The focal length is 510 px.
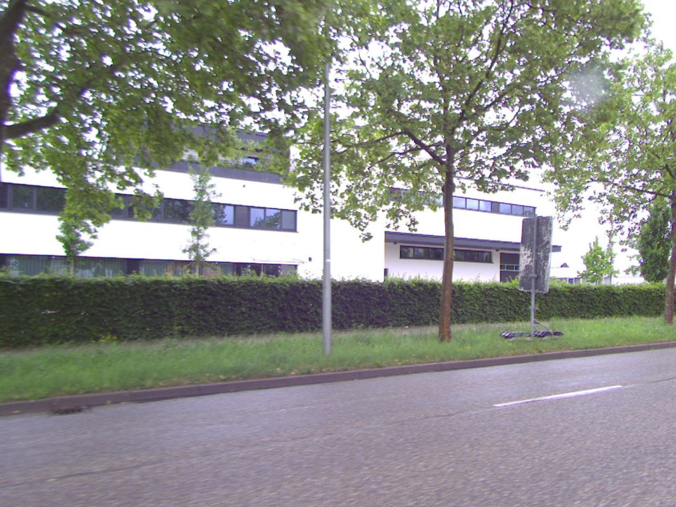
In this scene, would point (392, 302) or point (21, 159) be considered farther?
point (392, 302)

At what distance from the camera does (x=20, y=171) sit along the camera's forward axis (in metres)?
13.9

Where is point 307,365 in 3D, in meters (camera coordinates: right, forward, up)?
(-0.56, 9.28, -1.99)

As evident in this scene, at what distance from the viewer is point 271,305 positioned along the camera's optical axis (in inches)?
610

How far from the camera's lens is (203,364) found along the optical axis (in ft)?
28.8

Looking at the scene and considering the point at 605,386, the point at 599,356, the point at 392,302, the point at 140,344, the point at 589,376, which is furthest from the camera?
the point at 392,302

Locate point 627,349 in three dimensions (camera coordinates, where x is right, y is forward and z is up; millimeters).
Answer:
(7801, 13265, -2465)

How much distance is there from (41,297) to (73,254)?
13650 millimetres

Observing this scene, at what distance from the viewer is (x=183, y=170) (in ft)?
96.1

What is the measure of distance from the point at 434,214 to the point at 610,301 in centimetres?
1582

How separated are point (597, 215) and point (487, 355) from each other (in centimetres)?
1516

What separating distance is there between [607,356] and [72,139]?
1430 cm

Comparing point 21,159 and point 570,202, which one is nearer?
point 21,159

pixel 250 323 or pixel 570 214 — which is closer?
pixel 250 323

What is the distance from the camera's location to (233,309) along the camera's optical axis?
1488 cm

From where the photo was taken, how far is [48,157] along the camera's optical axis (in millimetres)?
13677

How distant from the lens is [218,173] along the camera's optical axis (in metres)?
30.2

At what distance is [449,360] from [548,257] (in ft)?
15.9

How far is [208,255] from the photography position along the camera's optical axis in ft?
97.3

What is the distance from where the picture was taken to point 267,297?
15.5 m

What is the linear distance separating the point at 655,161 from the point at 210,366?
1707cm

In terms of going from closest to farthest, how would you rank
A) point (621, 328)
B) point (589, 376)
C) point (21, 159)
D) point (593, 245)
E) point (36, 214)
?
point (589, 376), point (21, 159), point (621, 328), point (36, 214), point (593, 245)

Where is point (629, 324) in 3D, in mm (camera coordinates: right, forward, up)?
(9831, 16662, -2298)
